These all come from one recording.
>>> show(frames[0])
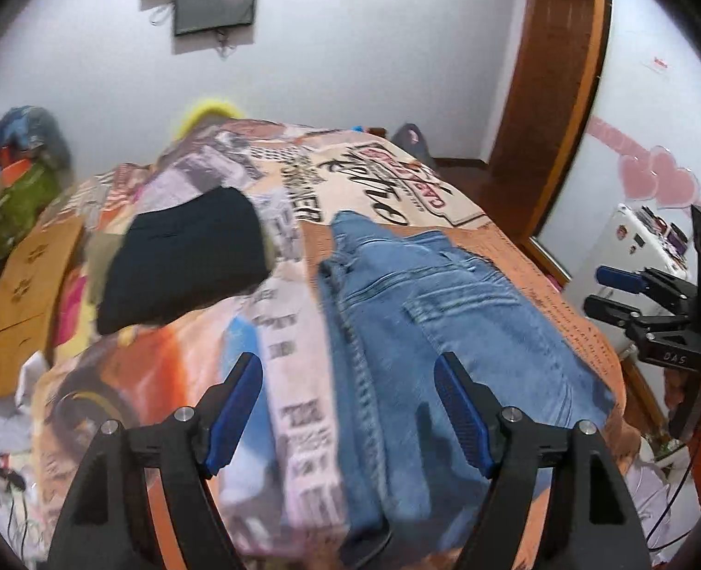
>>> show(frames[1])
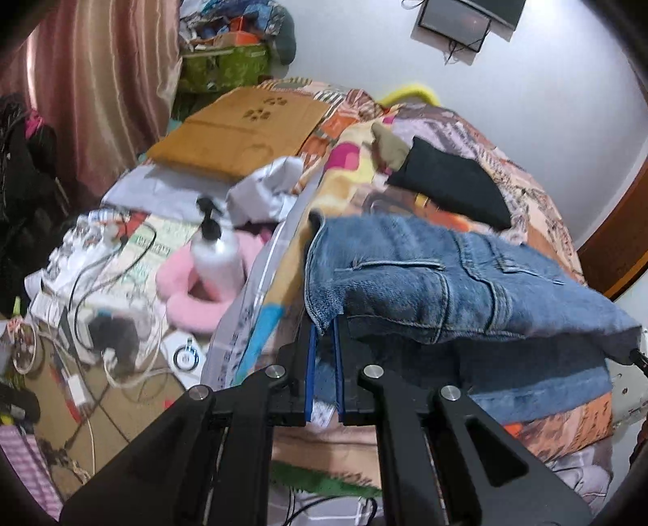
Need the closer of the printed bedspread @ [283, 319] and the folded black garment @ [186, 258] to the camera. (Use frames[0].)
the printed bedspread
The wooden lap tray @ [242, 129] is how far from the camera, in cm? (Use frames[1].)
50.2 centimetres
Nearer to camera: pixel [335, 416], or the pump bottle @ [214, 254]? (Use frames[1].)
pixel [335, 416]
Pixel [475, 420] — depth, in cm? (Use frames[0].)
6.9 centimetres
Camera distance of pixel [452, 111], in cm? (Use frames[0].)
169.8 centimetres
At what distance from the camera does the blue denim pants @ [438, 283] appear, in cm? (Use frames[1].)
11.9 centimetres
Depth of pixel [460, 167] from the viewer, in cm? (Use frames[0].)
208.4 centimetres
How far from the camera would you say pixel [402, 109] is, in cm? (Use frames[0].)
157.1 centimetres
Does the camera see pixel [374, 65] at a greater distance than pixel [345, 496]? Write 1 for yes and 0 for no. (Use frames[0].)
1
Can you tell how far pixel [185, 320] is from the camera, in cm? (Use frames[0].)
28.0 centimetres
